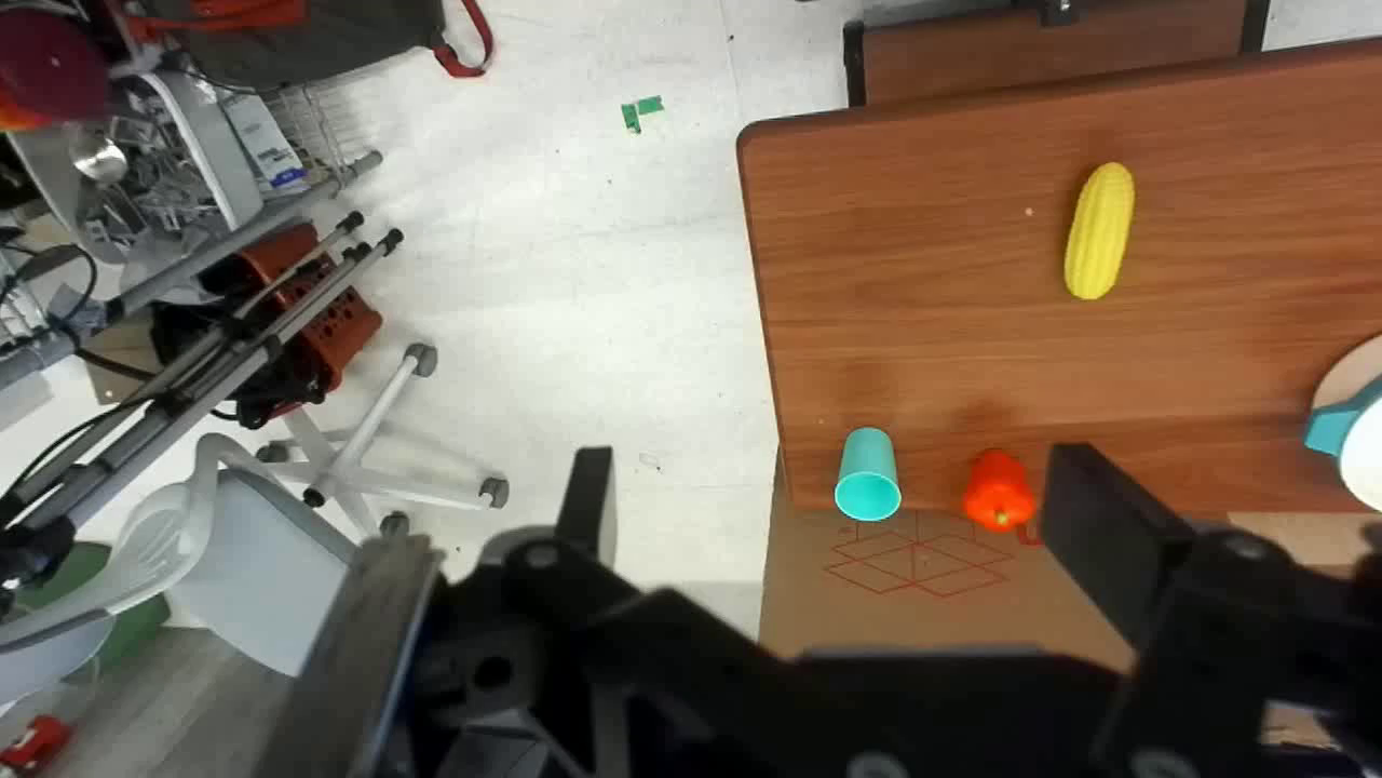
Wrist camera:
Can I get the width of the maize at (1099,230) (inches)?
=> Probably around 1.5 inches.
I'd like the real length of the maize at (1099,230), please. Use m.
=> Estimated 0.098 meters.
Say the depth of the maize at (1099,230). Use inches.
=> 20.8 inches.
